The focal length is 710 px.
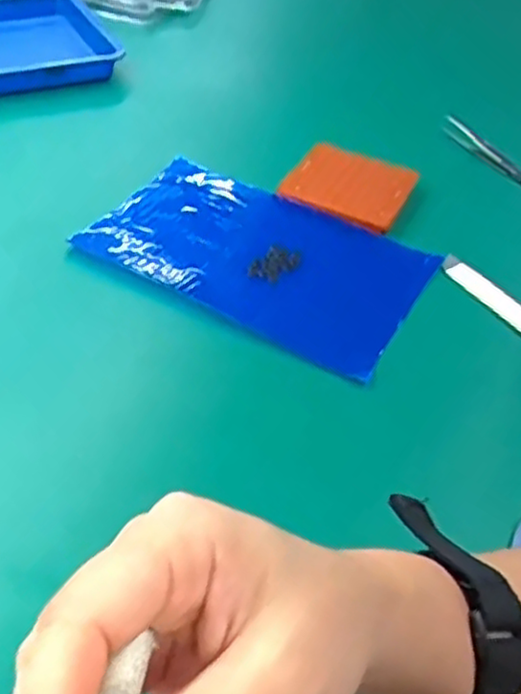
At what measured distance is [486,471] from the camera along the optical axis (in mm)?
418

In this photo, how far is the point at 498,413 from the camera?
442mm

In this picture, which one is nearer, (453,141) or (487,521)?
(487,521)

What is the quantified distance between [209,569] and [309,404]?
10.60 inches

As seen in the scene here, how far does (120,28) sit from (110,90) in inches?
5.70

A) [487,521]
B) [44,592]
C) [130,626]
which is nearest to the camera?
[130,626]

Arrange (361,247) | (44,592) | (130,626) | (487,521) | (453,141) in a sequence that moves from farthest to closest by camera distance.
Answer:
(453,141) > (361,247) > (487,521) > (44,592) > (130,626)

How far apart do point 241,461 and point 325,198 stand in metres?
0.228

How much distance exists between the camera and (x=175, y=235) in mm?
521

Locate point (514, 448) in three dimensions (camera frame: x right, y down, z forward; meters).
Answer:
(0.148, 0.060, 0.429)

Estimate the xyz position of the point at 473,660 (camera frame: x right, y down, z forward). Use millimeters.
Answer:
(68, 101, 231)

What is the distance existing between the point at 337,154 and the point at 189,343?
22.0 centimetres

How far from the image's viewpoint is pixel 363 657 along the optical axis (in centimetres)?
18.5

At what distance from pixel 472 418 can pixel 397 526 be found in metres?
0.079

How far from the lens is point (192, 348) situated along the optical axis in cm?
44.5

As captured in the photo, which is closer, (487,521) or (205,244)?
(487,521)

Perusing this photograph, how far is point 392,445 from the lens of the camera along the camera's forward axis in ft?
1.405

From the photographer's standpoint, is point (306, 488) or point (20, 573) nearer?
point (20, 573)

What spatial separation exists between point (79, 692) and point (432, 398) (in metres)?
0.336

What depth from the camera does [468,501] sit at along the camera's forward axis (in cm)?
41.0

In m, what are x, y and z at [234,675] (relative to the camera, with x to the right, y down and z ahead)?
(-0.006, 0.073, 0.156)

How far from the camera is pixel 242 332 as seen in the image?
1.478 feet

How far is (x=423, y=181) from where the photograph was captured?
0.784m
